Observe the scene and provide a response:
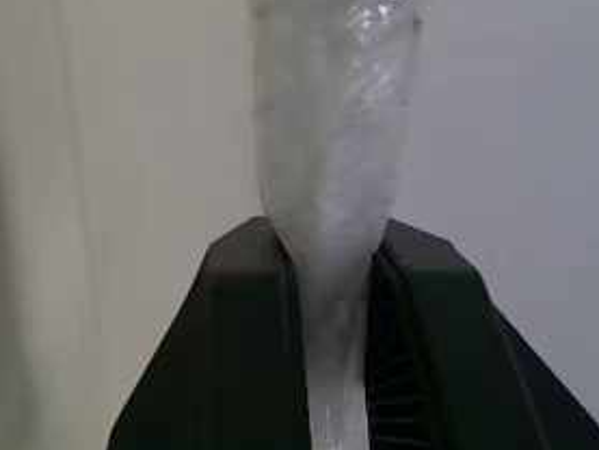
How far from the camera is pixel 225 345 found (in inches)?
2.73

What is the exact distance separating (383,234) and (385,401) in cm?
1.6

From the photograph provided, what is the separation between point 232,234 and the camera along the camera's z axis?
0.275 ft

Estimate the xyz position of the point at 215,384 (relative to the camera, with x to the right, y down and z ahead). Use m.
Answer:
(-0.007, 0.012, 0.067)

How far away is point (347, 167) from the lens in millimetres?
79

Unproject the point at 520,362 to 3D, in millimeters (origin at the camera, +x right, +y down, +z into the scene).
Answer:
(18, 11, 72)

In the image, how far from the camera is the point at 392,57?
7.9 centimetres

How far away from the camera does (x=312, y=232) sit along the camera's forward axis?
8.1 cm

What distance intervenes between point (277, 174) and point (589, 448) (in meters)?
0.035

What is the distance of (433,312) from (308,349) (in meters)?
0.018

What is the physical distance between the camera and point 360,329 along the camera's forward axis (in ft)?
0.287

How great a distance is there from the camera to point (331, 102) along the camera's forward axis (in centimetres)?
7.8

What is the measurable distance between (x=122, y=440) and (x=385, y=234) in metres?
0.033

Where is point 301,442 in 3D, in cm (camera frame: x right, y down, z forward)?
(0.0, 1.6, 6.3)

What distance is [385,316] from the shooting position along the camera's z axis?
8.0 cm

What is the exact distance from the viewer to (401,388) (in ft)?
0.248

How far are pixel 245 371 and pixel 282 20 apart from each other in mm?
31
